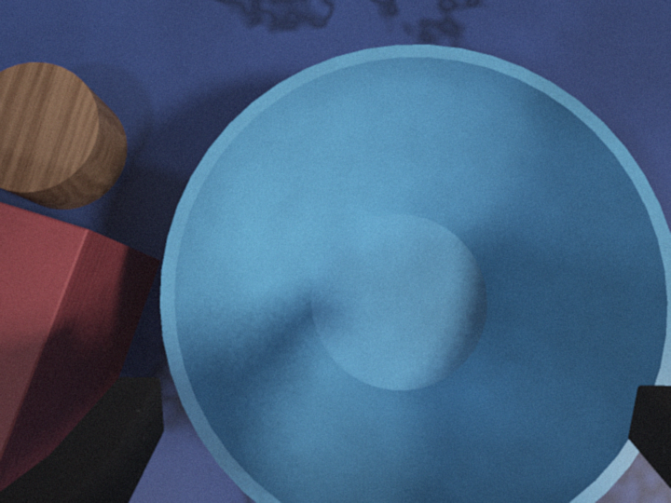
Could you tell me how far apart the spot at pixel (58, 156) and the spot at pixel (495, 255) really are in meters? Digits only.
0.150
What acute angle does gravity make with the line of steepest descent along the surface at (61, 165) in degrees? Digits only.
90
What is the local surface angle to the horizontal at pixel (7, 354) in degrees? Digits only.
0
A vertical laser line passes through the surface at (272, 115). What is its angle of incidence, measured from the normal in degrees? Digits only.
79
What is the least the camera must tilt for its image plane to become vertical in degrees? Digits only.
81
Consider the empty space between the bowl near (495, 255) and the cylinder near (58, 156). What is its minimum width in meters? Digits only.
0.053
